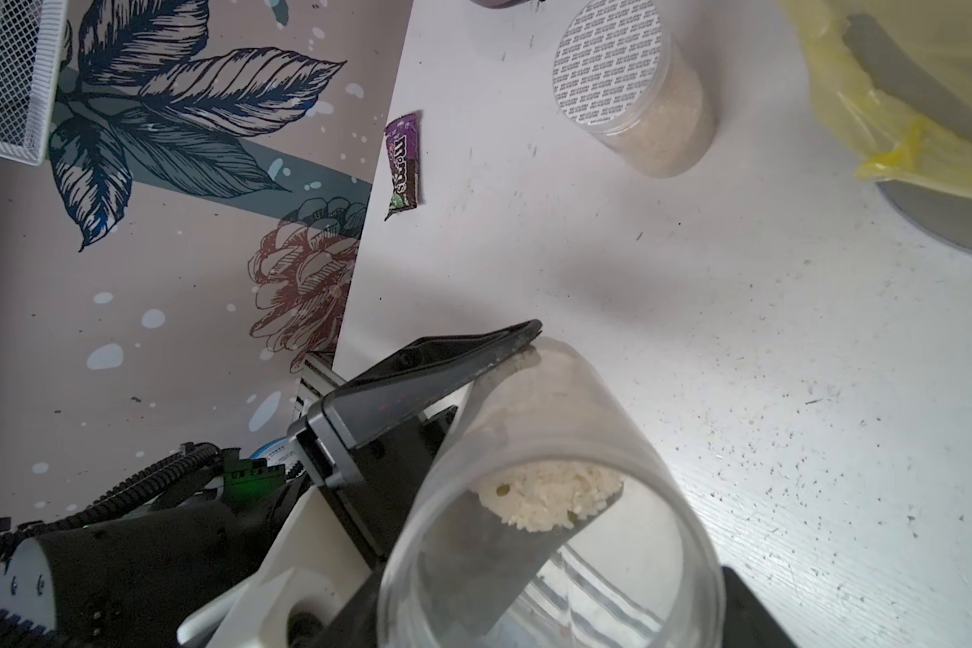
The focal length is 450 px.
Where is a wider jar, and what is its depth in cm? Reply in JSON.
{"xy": [626, 84], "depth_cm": 29.1}
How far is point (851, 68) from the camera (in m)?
0.167
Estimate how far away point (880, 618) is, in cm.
30.1
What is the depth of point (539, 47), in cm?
49.1
